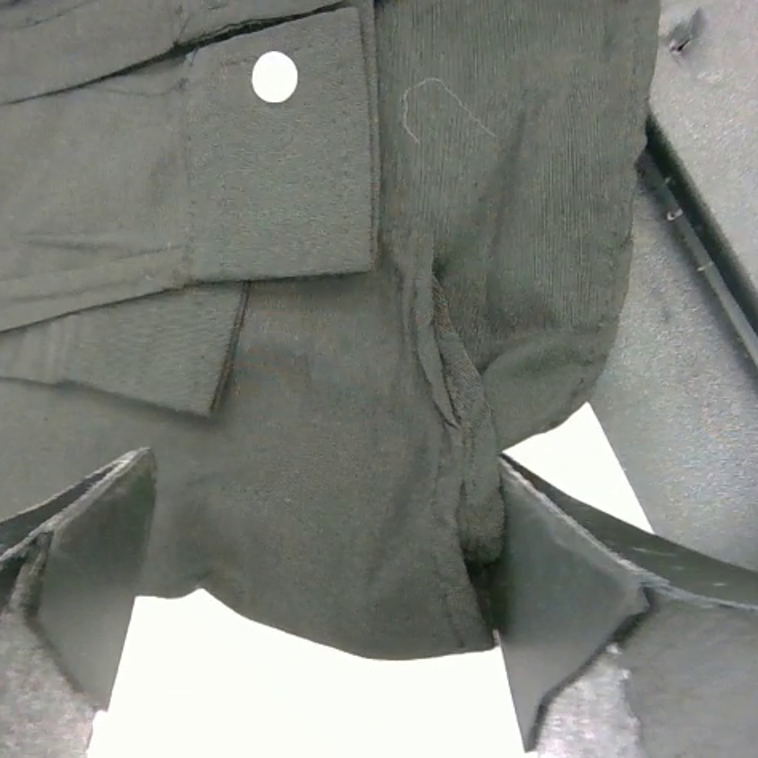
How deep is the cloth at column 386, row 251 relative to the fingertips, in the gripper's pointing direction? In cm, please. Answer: 4.6
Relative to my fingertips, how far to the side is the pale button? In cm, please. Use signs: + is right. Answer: -0.9
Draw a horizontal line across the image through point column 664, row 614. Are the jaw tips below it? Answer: no
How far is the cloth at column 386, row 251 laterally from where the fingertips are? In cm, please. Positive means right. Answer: 1.9
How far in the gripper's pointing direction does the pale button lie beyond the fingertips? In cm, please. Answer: 8.4
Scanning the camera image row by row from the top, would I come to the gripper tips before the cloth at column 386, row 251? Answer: no
